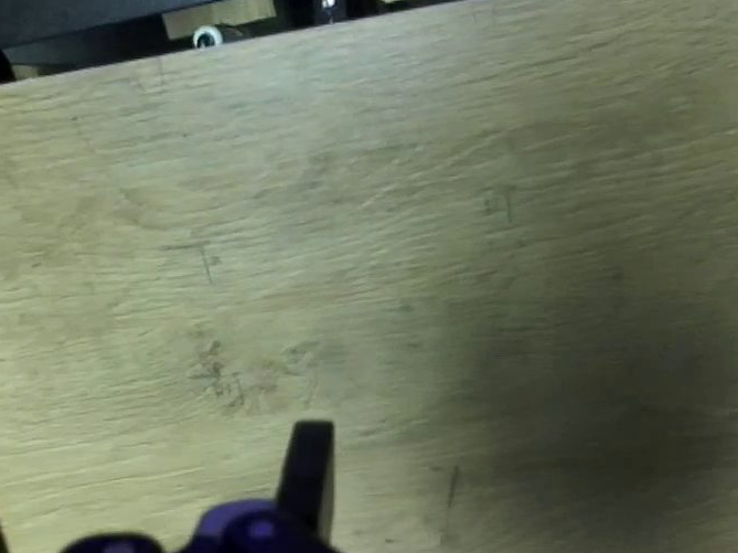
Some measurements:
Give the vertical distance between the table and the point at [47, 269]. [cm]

Around 0 centimeters.

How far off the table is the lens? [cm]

Around 33 centimeters.

